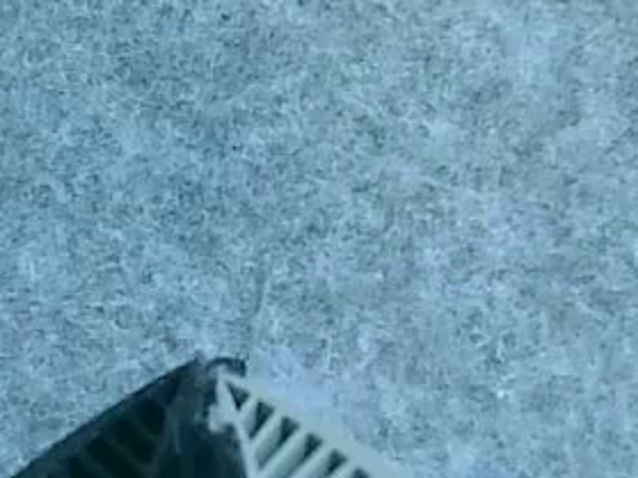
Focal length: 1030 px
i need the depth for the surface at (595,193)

Roughly 7.4 in.

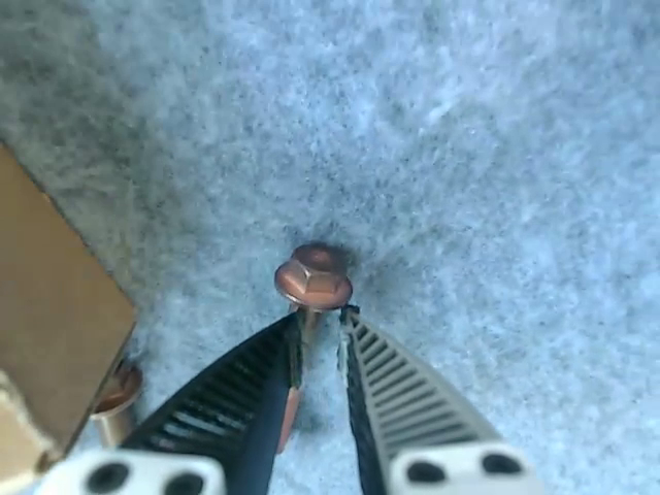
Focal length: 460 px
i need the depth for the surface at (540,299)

Roughly 5.4 in.

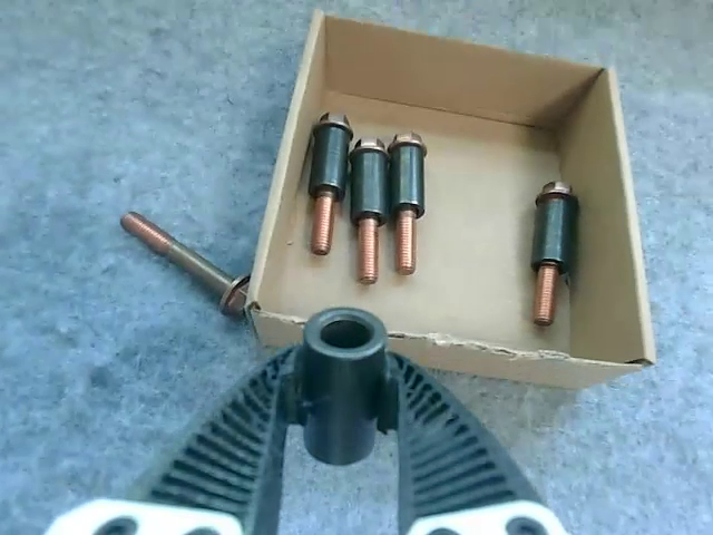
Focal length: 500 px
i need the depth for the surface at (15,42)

Roughly 10.7 in.

